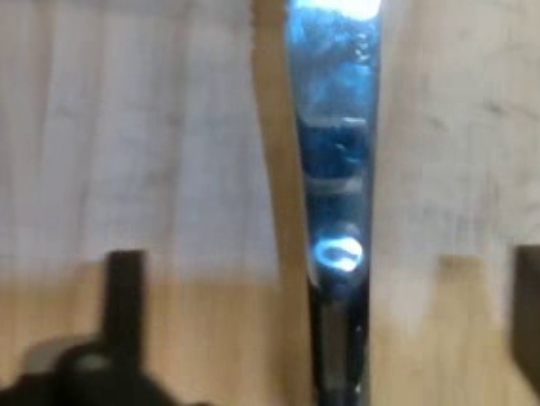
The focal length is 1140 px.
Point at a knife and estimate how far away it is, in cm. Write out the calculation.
Location: (332, 27)
Endpoints: (288, 63), (378, 63)
Apparent size = 378 − 288 = 90 px
Actual size ≈ 1.7 cm
Depth = focal length × actual size ÷ apparent size = 1140 × 1.7 ÷ 90 = 21.5 cm
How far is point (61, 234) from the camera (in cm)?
23.7
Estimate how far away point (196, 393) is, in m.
0.231
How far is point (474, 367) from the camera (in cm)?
22.8
